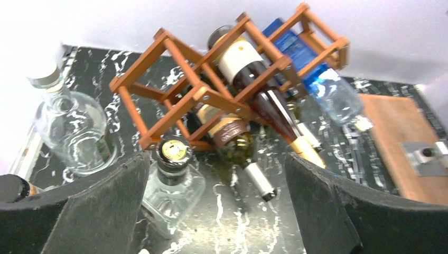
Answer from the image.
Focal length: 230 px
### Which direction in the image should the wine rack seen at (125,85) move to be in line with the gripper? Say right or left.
right

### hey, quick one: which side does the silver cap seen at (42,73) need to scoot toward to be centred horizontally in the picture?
right

